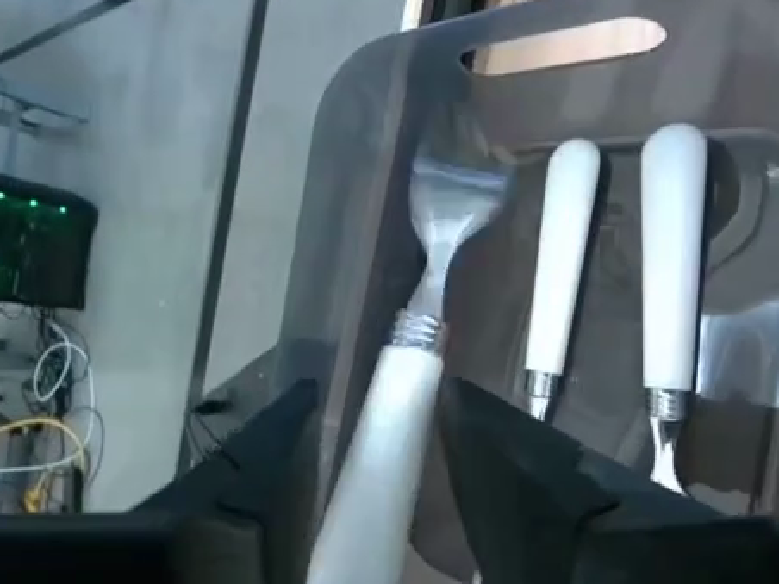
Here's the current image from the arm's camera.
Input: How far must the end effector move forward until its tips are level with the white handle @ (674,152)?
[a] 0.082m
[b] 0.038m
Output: [a] 0.082m
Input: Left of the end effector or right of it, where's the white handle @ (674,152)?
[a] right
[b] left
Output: [a] right
